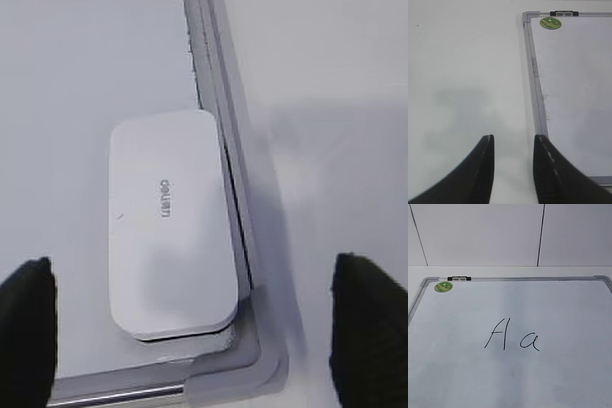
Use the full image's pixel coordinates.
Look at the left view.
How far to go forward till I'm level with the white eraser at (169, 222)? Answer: Around 15.6 cm forward.
